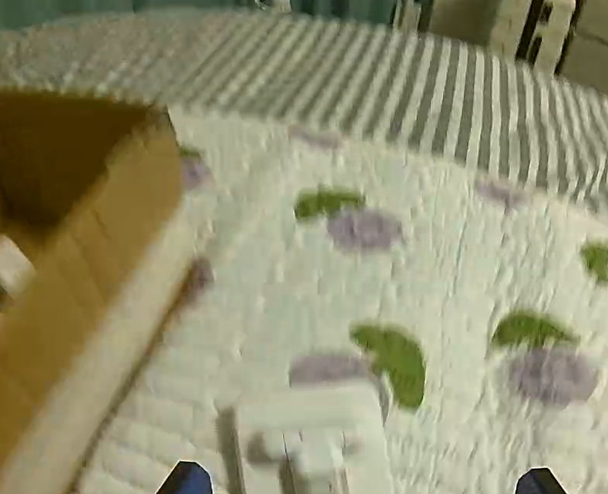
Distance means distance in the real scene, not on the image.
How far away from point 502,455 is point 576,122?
0.388 meters

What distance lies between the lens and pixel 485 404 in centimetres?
22.0

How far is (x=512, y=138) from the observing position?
0.396 meters

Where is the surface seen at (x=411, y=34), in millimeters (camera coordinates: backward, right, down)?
(-519, 117, -259)

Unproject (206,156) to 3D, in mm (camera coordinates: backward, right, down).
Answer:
(-365, -77, -73)

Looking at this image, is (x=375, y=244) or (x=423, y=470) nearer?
(x=423, y=470)

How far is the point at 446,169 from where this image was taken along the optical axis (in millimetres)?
350

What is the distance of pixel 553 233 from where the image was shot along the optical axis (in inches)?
12.00

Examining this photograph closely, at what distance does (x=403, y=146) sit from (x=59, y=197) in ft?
0.846

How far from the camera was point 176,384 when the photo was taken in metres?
0.225

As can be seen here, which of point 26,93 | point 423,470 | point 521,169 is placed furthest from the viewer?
point 521,169

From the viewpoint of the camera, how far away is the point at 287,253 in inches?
11.35

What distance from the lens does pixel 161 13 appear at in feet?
1.966

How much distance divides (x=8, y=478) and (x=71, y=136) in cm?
18.0

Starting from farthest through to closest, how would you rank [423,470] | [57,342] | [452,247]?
1. [452,247]
2. [423,470]
3. [57,342]

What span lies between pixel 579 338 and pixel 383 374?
0.409 ft

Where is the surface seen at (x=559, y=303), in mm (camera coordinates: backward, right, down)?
(-262, 157, 30)

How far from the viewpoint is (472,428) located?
0.211 m

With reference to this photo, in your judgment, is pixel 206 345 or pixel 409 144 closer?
pixel 206 345

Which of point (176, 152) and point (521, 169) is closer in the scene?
point (176, 152)

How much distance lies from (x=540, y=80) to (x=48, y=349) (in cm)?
54.1

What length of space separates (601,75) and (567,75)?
137 mm

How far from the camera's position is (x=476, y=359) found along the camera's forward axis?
9.42 inches
